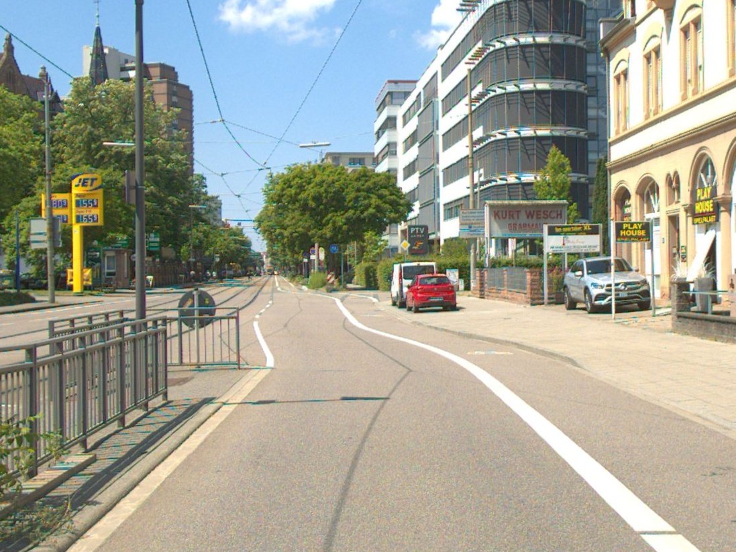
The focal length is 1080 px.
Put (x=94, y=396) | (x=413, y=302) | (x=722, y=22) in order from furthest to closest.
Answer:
1. (x=413, y=302)
2. (x=722, y=22)
3. (x=94, y=396)

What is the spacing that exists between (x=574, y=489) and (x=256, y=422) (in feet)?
13.9

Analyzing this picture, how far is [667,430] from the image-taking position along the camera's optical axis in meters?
10.3

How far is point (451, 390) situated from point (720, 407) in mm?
3502

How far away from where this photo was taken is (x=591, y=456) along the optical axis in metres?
8.88

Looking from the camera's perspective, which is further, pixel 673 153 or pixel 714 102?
pixel 673 153

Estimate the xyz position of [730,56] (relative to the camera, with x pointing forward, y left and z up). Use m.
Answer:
(27.63, -9.39, 5.43)

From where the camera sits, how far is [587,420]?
11162 mm

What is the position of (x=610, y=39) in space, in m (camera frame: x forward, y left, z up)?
(39.15, -8.86, 8.21)

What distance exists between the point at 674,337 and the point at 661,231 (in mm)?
13031

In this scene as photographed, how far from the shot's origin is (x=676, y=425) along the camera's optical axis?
10.7 metres

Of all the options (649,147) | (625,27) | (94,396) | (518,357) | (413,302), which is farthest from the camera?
(413,302)

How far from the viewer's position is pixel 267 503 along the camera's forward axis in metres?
7.17

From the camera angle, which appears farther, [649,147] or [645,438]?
[649,147]

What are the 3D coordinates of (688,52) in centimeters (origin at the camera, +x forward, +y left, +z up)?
(3140, -940, 626)

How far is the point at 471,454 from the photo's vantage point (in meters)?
8.89

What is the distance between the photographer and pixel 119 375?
10.5m

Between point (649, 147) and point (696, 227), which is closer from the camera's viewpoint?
point (696, 227)

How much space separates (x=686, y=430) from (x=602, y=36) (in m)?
32.3

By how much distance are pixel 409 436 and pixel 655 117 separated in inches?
1033

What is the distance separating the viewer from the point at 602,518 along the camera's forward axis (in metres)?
6.61

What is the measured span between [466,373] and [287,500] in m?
9.41

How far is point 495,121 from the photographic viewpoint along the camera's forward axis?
255 feet
